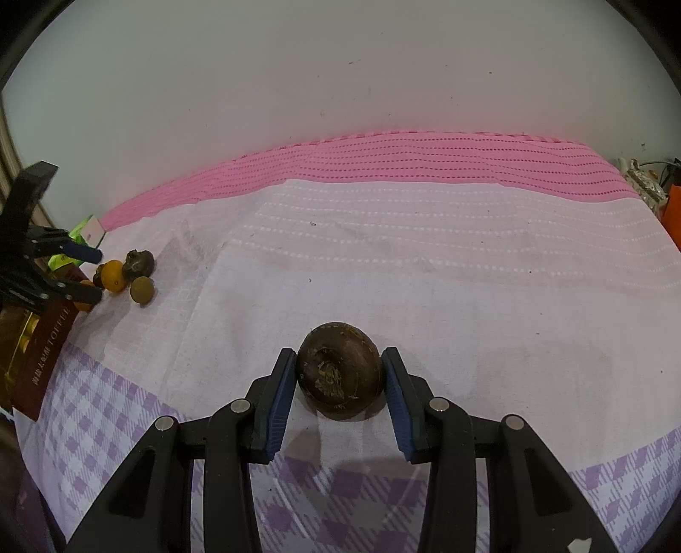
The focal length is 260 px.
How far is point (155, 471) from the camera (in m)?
0.043
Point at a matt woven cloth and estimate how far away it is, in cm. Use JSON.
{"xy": [426, 264], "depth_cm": 15.9}
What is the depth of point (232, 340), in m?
0.144
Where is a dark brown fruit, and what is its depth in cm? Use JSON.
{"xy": [339, 370], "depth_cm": 10.1}
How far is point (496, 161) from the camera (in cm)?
24.4
